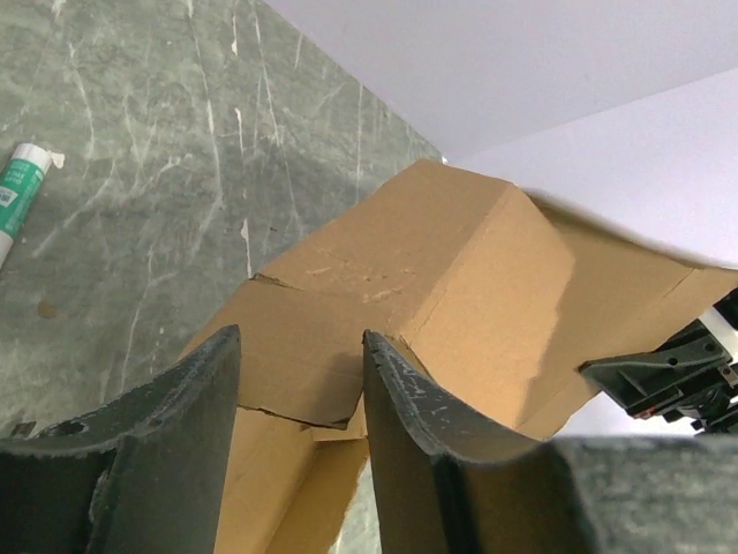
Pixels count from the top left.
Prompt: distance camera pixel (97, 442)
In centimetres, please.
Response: 6.3 cm

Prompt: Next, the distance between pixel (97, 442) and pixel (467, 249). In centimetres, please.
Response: 20.8 cm

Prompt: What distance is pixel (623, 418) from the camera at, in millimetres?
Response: 874 mm

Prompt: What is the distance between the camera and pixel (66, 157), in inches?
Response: 12.3 in

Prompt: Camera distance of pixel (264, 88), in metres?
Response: 0.527 m

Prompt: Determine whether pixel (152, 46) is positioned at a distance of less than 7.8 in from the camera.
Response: no

